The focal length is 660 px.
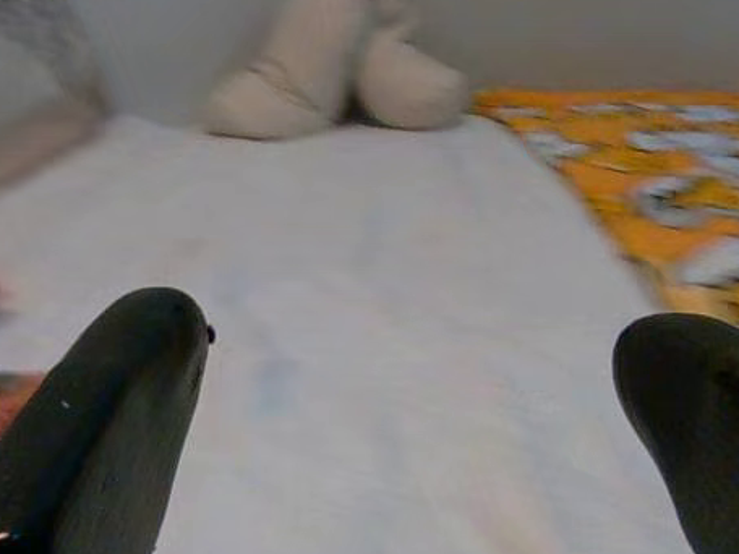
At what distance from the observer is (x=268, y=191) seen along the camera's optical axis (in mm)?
858

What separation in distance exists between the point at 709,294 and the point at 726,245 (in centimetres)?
12.5

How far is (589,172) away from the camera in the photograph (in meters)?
0.884

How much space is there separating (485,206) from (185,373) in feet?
2.358

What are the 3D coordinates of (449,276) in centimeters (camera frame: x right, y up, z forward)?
(7.4, 0.0, 61.7)

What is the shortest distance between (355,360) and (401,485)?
0.439ft

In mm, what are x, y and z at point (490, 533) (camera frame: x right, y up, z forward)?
(61, -131, 335)

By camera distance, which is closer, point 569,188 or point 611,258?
point 611,258

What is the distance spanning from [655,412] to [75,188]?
3.041 ft

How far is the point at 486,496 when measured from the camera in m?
0.357

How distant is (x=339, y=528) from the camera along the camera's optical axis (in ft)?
1.107

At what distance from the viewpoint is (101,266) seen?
640 mm

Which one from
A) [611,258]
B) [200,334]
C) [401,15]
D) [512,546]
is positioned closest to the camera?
[200,334]

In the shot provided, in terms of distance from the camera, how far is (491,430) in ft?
1.339

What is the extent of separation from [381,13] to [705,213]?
0.689 metres

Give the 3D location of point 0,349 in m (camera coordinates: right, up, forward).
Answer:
(-0.280, -0.055, 0.494)

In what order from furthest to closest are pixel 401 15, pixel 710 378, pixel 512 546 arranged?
pixel 401 15
pixel 512 546
pixel 710 378

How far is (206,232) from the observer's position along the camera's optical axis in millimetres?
725

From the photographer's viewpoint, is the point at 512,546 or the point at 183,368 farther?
the point at 512,546

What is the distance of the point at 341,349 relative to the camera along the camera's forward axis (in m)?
0.498

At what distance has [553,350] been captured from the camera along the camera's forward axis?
1.614 ft

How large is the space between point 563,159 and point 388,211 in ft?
1.037

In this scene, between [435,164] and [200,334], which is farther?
[435,164]
